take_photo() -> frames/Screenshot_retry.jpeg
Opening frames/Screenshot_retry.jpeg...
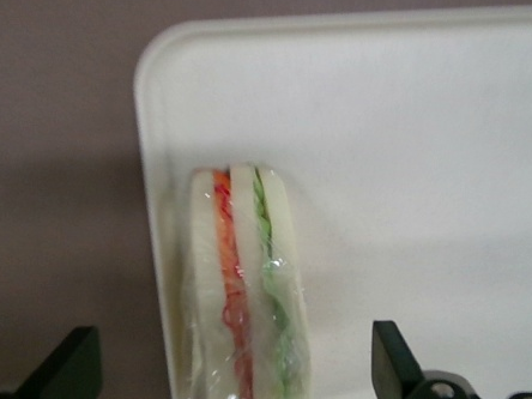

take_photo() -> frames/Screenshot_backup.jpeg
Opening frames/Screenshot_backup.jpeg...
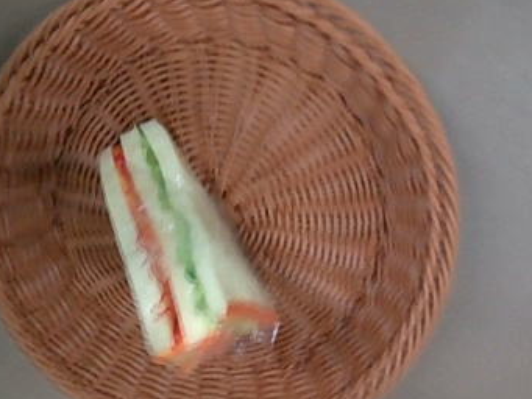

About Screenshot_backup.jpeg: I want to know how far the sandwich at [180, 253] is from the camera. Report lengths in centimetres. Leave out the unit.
31.2
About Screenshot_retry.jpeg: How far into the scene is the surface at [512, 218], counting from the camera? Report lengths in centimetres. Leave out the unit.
26.1
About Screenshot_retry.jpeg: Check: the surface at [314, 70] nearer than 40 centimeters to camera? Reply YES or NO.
YES.
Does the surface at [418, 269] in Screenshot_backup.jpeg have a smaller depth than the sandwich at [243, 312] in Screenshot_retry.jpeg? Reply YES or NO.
NO.
